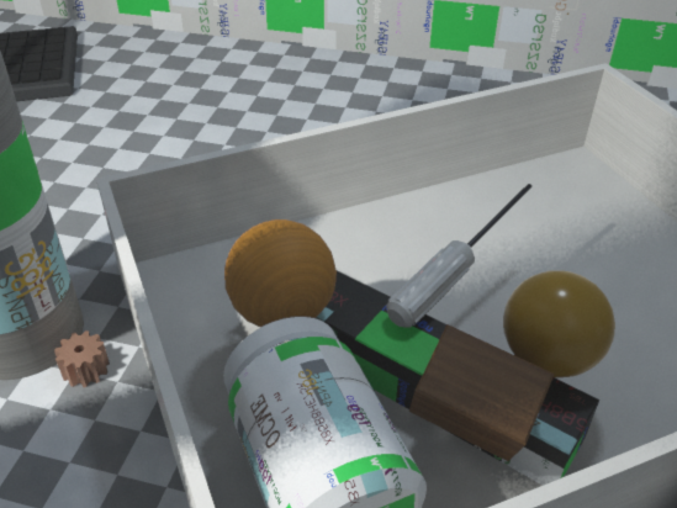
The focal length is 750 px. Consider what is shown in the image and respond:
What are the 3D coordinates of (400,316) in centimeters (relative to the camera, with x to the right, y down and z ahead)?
(3.4, 3.5, 41.8)

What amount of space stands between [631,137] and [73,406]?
44.6 centimetres

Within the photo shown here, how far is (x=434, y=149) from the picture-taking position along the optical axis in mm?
569

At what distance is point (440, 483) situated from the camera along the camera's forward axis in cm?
39.6

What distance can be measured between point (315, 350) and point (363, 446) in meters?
0.060

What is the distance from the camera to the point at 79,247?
1.763ft

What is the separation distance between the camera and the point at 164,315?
0.484 meters

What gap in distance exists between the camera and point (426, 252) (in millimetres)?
533

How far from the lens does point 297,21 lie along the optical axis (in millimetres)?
763

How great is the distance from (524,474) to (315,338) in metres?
0.134

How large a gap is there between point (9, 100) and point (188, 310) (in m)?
0.180

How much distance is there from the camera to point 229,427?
42.0 centimetres

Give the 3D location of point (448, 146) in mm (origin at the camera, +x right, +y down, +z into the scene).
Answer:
(84, -83, 572)

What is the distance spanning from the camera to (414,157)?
0.566 metres

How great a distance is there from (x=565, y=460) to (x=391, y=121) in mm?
265

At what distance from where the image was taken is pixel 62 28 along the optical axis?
770 mm

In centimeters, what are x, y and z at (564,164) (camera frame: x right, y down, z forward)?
(18.4, -7.3, 61.5)
